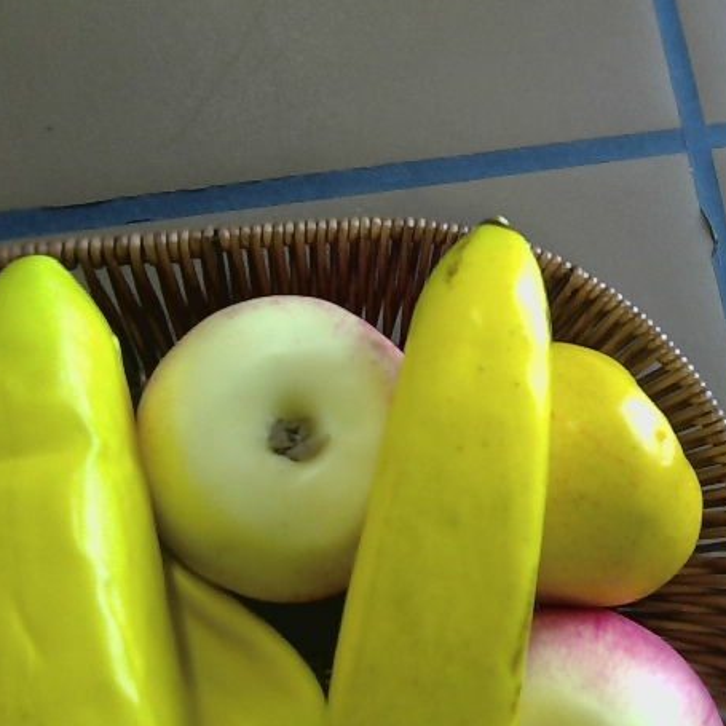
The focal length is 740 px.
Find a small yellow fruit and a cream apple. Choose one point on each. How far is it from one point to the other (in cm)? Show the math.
Small yellow fruit: pixel (626, 495), depth ≈ 18.2 cm
Cream apple: pixel (264, 407), depth ≈ 17.5 cm
Offset in the image plane ≈ 9.0 cm
Depth offset = 18.2 − 17.5 = 0.7 cm
Distance = √(offset in the image plane² + depth offset²) = √(9.0² + 0.7²) = 9.0 cm
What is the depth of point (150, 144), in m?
0.26
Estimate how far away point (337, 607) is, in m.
0.18
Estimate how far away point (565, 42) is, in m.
0.29
